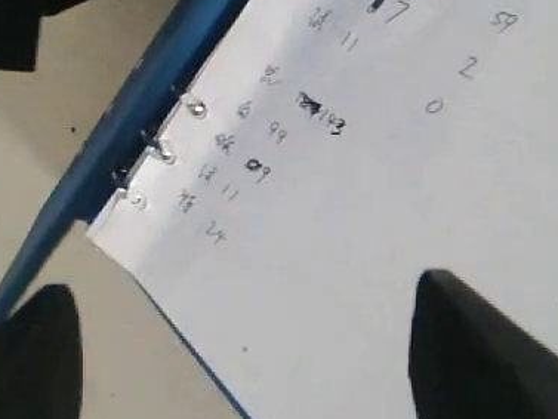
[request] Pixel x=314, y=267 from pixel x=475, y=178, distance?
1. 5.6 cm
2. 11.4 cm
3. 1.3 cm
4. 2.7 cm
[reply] 1
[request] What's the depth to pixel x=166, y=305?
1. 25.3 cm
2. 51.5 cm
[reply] 1
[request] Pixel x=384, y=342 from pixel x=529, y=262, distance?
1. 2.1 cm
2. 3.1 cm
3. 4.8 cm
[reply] 3
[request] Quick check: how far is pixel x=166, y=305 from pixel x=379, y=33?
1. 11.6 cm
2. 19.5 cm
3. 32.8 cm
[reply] 1
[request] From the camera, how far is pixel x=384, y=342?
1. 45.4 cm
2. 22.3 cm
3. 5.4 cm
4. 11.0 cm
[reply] 2
